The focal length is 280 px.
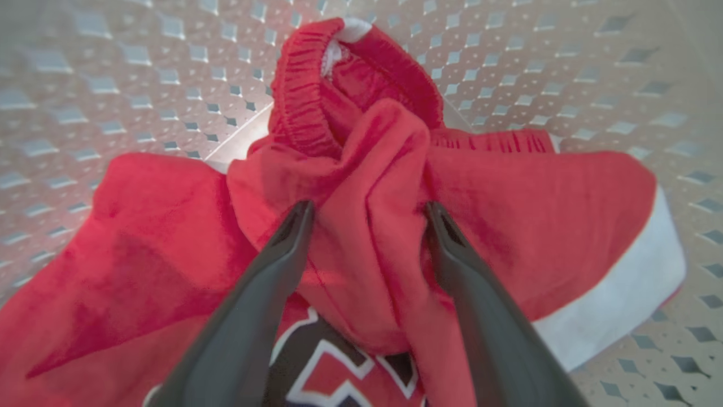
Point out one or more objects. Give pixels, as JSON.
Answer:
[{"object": "jersey", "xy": [332, 365]}, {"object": "shorts", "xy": [361, 147]}]

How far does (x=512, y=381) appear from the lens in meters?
0.055
